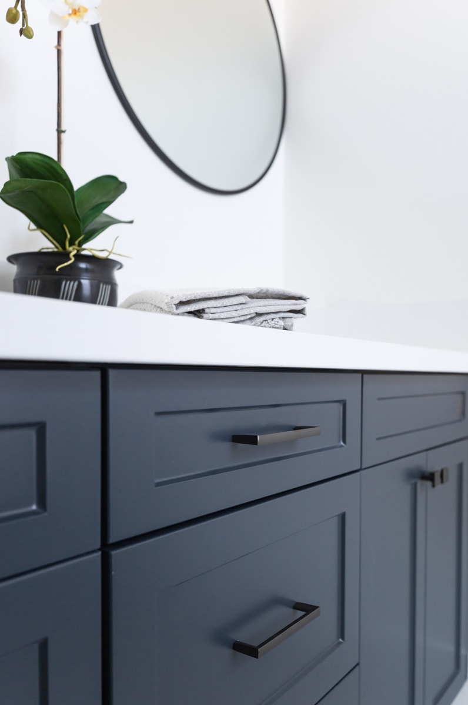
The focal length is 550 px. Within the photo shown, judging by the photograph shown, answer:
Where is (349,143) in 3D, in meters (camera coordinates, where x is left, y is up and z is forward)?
(-0.34, 0.61, 1.61)

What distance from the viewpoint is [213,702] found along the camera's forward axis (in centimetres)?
55

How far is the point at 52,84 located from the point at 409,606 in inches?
44.5

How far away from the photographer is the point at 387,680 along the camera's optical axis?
90 cm

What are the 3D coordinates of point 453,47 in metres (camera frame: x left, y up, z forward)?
(-0.57, 0.79, 1.42)

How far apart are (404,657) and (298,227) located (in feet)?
3.88

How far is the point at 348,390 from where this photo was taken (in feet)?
2.58

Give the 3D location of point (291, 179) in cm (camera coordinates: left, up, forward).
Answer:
(-18, 54, 171)

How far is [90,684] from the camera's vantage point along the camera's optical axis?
17.0 inches

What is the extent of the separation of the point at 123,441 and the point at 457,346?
3.89ft

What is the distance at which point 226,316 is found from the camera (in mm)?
779

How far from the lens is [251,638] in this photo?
1.97 ft

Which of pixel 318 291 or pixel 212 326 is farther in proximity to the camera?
pixel 318 291

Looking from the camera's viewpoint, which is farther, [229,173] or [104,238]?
[229,173]

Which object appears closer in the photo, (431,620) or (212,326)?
(212,326)

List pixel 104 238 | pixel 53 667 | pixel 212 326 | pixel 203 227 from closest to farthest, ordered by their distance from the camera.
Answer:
pixel 53 667 < pixel 212 326 < pixel 104 238 < pixel 203 227

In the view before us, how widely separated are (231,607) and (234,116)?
1265 mm

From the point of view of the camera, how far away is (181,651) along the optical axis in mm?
512

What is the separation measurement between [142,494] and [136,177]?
0.86 m

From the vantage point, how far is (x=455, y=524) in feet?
3.97

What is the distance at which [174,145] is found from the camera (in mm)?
1264

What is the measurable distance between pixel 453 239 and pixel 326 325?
0.42 metres

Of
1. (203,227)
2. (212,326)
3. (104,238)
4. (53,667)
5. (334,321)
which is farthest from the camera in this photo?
(334,321)
